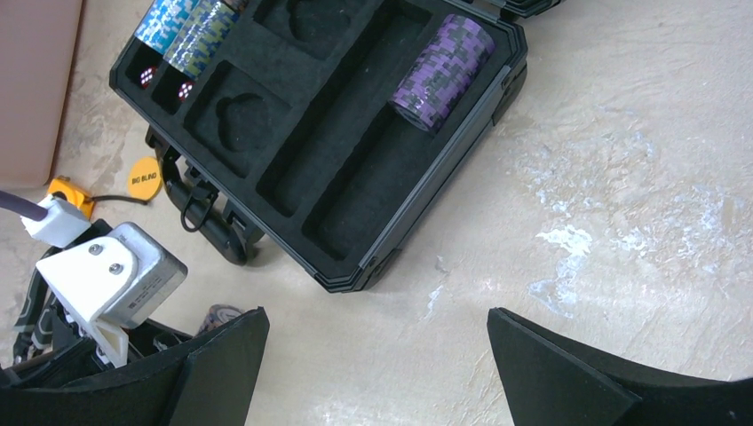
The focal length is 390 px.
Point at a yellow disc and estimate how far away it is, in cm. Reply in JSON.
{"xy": [145, 177], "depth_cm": 40.2}
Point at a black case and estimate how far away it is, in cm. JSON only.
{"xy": [286, 130], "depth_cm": 28.6}
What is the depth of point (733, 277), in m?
0.225
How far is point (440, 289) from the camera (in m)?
0.282
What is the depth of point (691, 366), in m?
0.225
